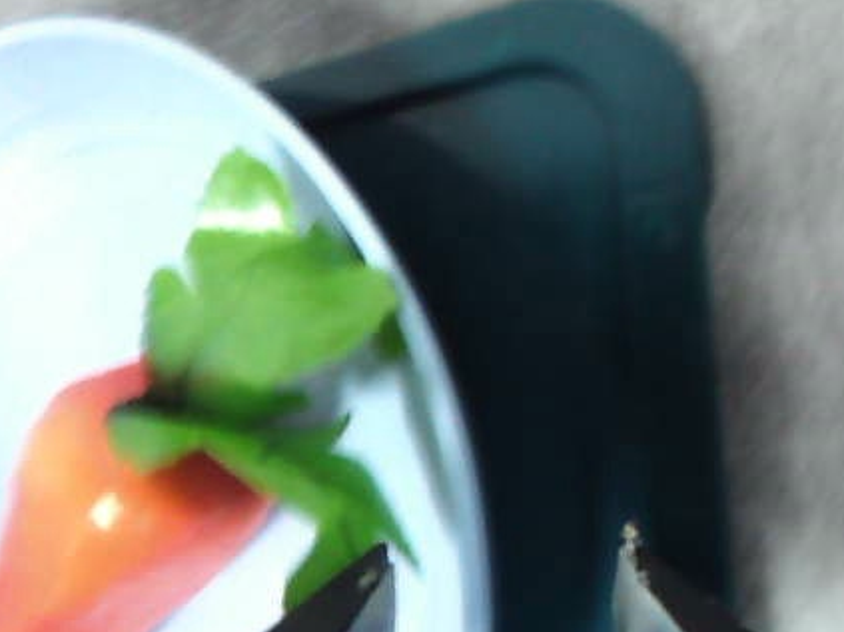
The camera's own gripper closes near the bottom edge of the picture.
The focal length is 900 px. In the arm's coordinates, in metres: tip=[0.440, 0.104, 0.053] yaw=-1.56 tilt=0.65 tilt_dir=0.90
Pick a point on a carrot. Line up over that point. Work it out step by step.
Carrot: at (106, 545)
Going straight down, the gripper lands at: (604, 576)
Error right in the picture ≈ -0.073 m
Error up in the picture ≈ 0.004 m
Picture right, in the arm's axes = (cos(yaw), sin(yaw)) = (cos(-1.56), sin(-1.56)) = (0.011, -1.000)
Picture up, in the arm's axes = (-sin(yaw), cos(yaw)) = (1.000, 0.011)
Move = error right × picture right + error up × picture up = -0.073 × (0.011, -1.000) + 0.004 × (1.000, 0.011) = (0.003, 0.073) m
New position = tip + move = (0.440, 0.104) + (0.003, 0.073) = (0.443, 0.177) m
Distance to move = √(0.003² + 0.073²) = 0.073 m
Lined up before the move (within 0.02 m)? 0.073 ≥ 0.02, so no
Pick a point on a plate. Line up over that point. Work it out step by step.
Plate: at (32, 178)
Going straight down, the gripper lands at: (604, 576)
Error right in the picture ≈ -0.123 m
Error up in the picture ≈ 0.075 m
Picture right, in the arm's axes = (cos(yaw), sin(yaw)) = (cos(-1.56), sin(-1.56)) = (0.011, -1.000)
Picture up, in the arm's axes = (-sin(yaw), cos(yaw)) = (1.000, 0.011)
Move = error right × picture right + error up × picture up = -0.123 × (0.011, -1.000) + 0.075 × (1.000, 0.011) = (0.074, 0.124) m
New position = tip + move = (0.440, 0.104) + (0.074, 0.124) = (0.514, 0.228) m
Distance to move = √(0.074² + 0.124²) = 0.144 m
Lined up before the move (within 0.02 m)? 0.144 ≥ 0.02, so no
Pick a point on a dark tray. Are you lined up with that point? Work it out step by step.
Dark tray: at (519, 142)
Going straight down, the gripper lands at: (604, 576)
Error right in the picture ≈ -0.013 m
Error up in the picture ≈ 0.072 m
Picture right, in the arm's axes = (cos(yaw), sin(yaw)) = (cos(-1.56), sin(-1.56)) = (0.011, -1.000)
Picture up, in the arm's axes = (-sin(yaw), cos(yaw)) = (1.000, 0.011)
Move = error right × picture right + error up × picture up = -0.013 × (0.011, -1.000) + 0.072 × (1.000, 0.011) = (0.072, 0.014) m
New position = tip + move = (0.440, 0.104) + (0.072, 0.014) = (0.512, 0.118) m
Distance to move = √(0.072² + 0.014²) = 0.073 m
Lined up (within 0.02 m)? 0.073 ≥ 0.02, so no
